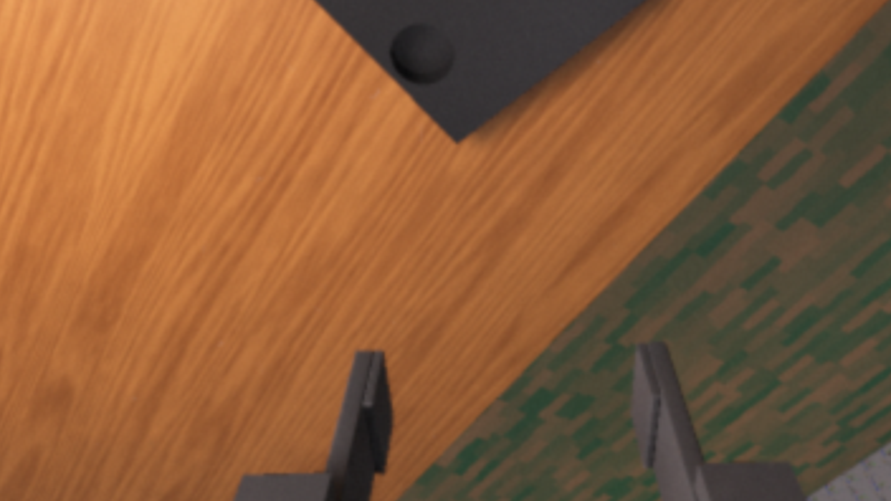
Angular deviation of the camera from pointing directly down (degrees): 38
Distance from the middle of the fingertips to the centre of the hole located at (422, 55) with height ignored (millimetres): 47
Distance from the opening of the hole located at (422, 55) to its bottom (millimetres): 15
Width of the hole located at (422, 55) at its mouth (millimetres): 35
